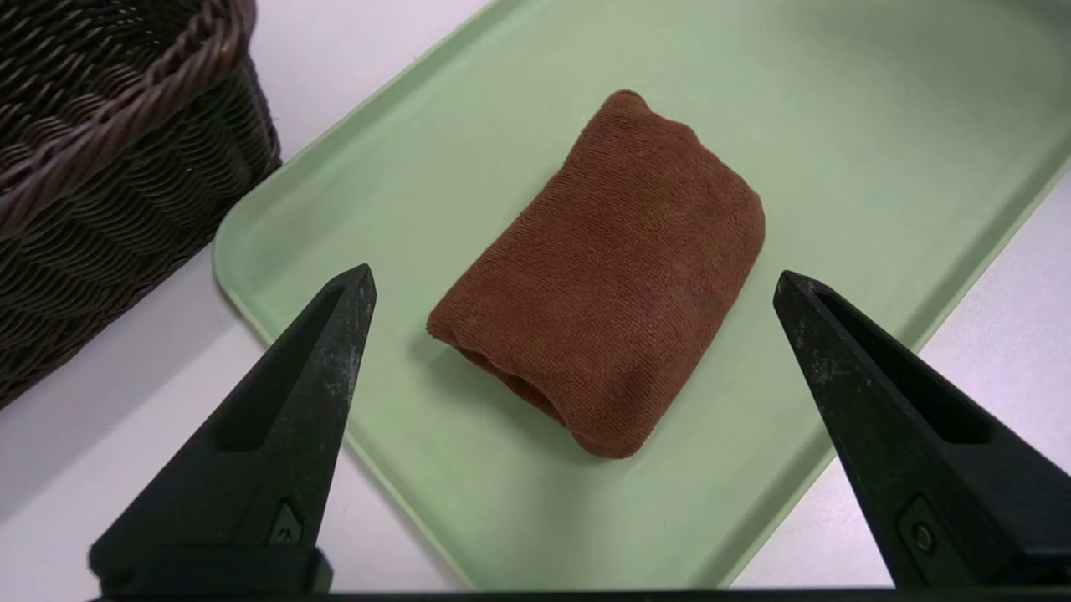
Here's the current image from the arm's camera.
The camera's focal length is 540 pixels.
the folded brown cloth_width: 11.8cm
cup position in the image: cup not found
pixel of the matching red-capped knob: no matching red-capped knob visible
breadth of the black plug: not found
